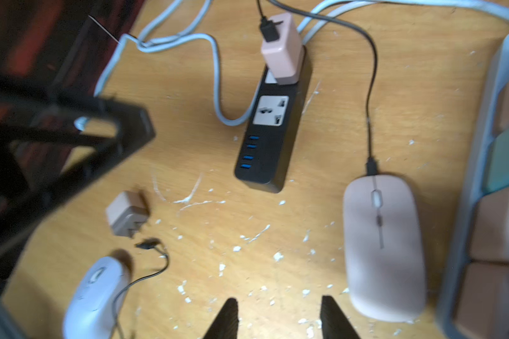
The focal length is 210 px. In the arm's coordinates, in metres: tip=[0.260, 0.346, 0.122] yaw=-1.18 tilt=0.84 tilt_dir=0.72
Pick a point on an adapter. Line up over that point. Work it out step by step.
Adapter: pixel (268, 141)
Spot straight below the gripper: (316, 284)
Gap right in the picture ~ -0.037 m
Gap up in the picture ~ 0.132 m
Picture right, in the arm's axes = (cos(yaw), sin(yaw)) = (cos(-1.18), sin(-1.18)) = (0.381, -0.925)
Picture up, in the arm's axes = (-sin(yaw), cos(yaw)) = (0.925, 0.381)
Move = gap right * picture right + gap up * picture up = -0.037 * (0.381, -0.925) + 0.132 * (0.925, 0.381) = (0.108, 0.085) m
New position = tip + move = (0.260, 0.346) + (0.108, 0.085) = (0.368, 0.431) m
Length of the move = sqrt(0.108**2 + 0.085**2) = 0.137 m
Lined up before the move (within 0.02 m)? 0.137 >= 0.02, so no
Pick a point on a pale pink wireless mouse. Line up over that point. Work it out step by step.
Pale pink wireless mouse: pixel (382, 236)
Spot straight below the gripper: (316, 284)
Gap right in the picture ~ 0.060 m
Gap up in the picture ~ 0.038 m
Picture right, in the arm's axes = (cos(yaw), sin(yaw)) = (cos(-1.18), sin(-1.18)) = (0.381, -0.925)
Picture up, in the arm's axes = (-sin(yaw), cos(yaw)) = (0.925, 0.381)
Move = gap right * picture right + gap up * picture up = 0.060 * (0.381, -0.925) + 0.038 * (0.925, 0.381) = (0.058, -0.041) m
New position = tip + move = (0.260, 0.346) + (0.058, -0.041) = (0.318, 0.305) m
Length of the move = sqrt(0.058**2 + (-0.041)**2) = 0.071 m
Lined up before the move (within 0.02 m)? 0.071 >= 0.02, so no
